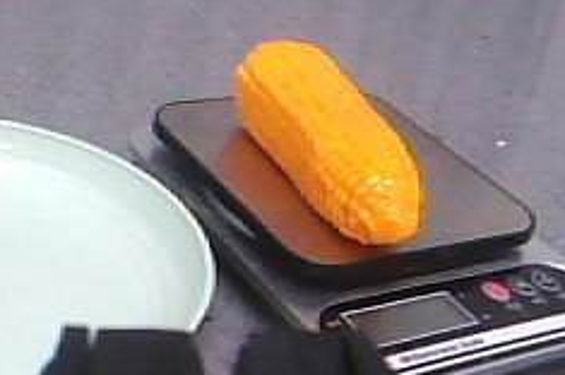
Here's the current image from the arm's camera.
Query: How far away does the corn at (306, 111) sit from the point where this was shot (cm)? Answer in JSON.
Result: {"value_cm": 49.5}
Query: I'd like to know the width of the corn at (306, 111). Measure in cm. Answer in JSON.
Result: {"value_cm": 4.5}
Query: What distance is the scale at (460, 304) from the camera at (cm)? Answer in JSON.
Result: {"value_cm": 47.1}
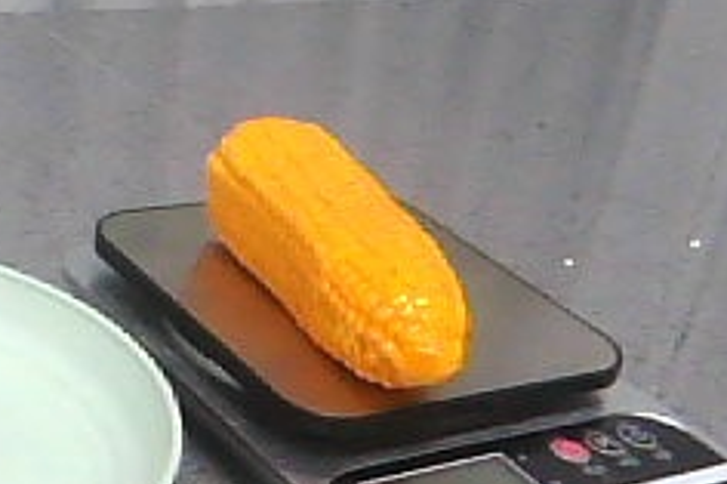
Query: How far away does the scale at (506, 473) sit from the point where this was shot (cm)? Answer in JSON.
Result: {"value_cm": 43.6}
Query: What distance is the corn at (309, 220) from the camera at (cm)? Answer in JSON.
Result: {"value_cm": 45.5}
